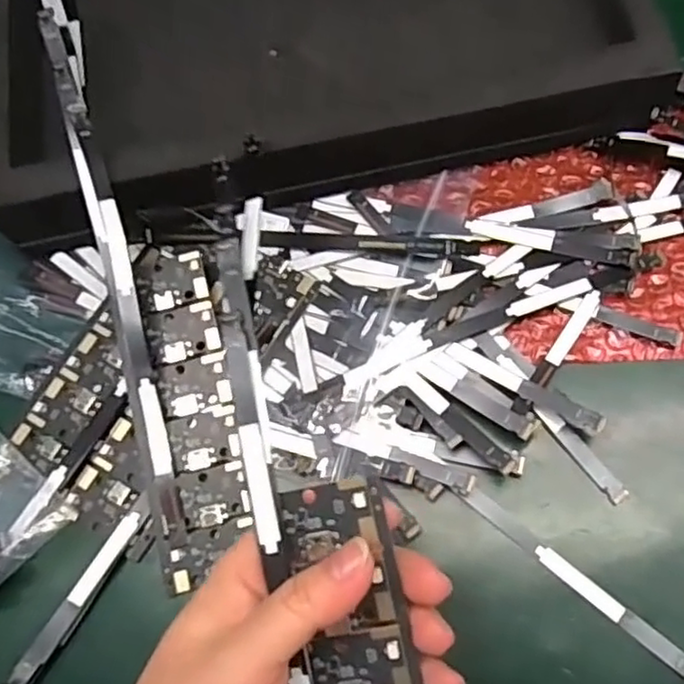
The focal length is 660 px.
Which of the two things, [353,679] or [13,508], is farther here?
[13,508]

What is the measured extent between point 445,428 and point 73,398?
0.155 metres

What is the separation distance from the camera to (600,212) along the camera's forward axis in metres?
0.278

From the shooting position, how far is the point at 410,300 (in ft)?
0.892

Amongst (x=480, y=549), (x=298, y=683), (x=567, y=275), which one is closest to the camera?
(x=298, y=683)

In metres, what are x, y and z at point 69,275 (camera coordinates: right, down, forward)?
(-0.117, -0.028, 0.310)

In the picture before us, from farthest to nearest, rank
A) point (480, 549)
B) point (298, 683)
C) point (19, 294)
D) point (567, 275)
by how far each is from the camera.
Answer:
1. point (19, 294)
2. point (567, 275)
3. point (480, 549)
4. point (298, 683)

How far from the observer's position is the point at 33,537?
0.868 feet

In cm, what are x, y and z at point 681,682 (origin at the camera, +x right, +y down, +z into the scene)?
(12.0, 12.0, 21.3)

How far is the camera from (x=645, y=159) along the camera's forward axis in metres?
0.287

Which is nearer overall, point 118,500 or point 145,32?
point 118,500

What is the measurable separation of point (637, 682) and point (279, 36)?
319mm

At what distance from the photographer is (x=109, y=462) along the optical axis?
27.8 cm

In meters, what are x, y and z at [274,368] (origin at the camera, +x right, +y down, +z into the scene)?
(-0.026, 0.011, 0.278)

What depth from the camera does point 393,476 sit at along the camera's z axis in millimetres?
248

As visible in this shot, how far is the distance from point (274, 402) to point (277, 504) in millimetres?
79

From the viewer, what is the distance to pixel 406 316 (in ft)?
0.884

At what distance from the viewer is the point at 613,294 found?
0.265 m

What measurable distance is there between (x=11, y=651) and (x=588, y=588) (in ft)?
0.727

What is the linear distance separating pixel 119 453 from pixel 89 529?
0.101 ft

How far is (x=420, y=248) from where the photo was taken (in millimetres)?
276

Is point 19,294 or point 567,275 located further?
point 19,294

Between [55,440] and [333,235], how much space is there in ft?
0.467
